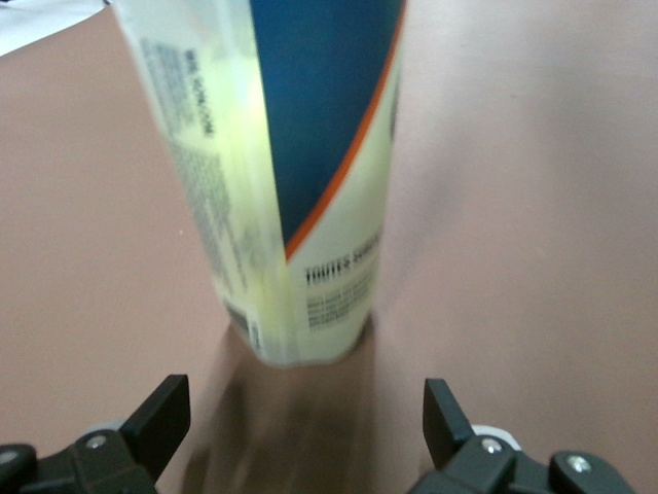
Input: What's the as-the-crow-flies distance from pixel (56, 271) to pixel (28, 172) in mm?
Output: 117
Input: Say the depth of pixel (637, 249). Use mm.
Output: 235
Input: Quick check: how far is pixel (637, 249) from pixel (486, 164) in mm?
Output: 111
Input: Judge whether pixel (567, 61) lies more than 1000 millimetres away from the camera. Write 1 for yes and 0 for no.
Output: 0
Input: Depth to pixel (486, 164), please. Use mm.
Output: 296
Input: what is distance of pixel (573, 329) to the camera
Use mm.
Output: 198
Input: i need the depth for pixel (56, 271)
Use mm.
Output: 229
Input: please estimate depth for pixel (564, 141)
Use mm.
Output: 316
